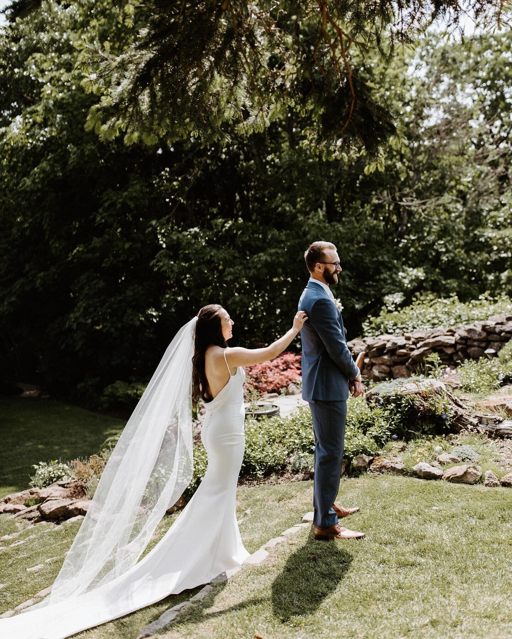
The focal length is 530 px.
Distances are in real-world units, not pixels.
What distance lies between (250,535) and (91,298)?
11690mm

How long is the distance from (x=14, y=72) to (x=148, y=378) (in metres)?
10.6

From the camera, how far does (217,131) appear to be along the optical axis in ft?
17.5

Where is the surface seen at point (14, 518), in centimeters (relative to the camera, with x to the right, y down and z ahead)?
(-292, 241, 638)

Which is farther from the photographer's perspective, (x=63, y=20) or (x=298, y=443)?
(x=63, y=20)

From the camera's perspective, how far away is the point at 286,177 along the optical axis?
1497cm

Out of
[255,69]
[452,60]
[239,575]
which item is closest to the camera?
[239,575]

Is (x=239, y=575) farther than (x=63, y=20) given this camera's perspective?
No

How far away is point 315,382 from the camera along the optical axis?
12.7ft

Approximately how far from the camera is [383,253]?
14.8m

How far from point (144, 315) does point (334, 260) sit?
11510mm

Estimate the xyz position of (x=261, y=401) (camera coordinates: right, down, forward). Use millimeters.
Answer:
(105, 1473, 9453)

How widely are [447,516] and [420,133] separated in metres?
13.8

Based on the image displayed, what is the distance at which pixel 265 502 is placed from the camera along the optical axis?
523 cm

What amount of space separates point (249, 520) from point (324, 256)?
256cm

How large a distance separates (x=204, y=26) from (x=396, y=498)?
4.32m

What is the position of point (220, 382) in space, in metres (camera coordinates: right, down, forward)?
(-0.27, 0.47, 3.96)

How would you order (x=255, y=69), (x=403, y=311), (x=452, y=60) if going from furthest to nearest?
(x=452, y=60) > (x=403, y=311) > (x=255, y=69)

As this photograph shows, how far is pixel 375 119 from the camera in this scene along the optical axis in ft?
18.5

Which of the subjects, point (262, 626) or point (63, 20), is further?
point (63, 20)

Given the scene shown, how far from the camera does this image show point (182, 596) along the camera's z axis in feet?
11.7

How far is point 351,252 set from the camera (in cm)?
1424

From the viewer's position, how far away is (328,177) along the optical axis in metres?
14.8
